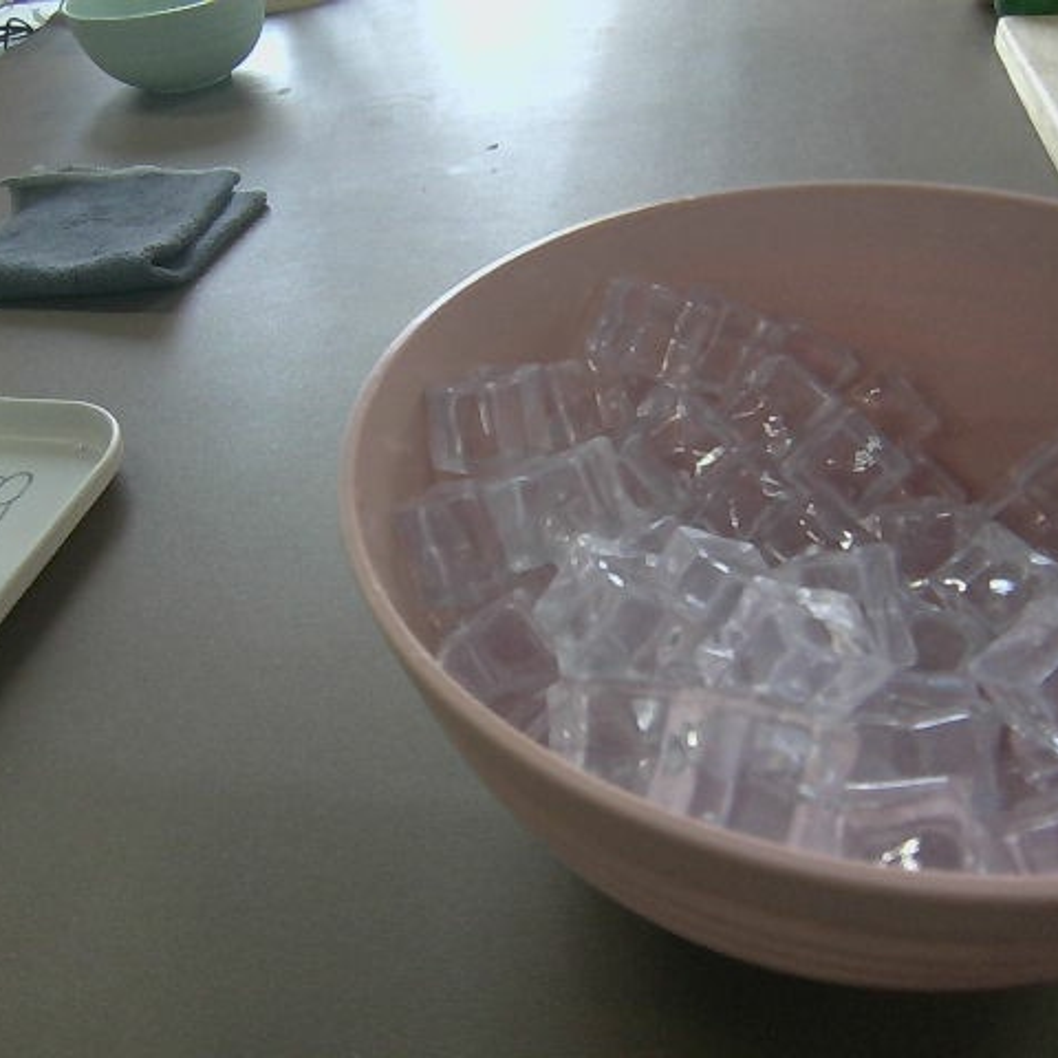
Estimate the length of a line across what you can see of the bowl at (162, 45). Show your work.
Actual size ≈ 11.1 cm
Opposite edges: (80, 46), (254, 46)
Apparent size = 254 − 80 = 174 px
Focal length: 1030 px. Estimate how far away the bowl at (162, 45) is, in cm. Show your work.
Depth = focal length × actual size ÷ apparent size = 1030 × 11.1 ÷ 174 = 65.7 cm
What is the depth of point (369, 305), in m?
0.442
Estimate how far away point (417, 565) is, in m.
0.212
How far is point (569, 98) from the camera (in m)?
0.600
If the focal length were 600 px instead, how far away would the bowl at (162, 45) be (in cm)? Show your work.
Depth = focal length × actual size ÷ apparent size = 600 × 11.1 ÷ 174 = 38.3 cm
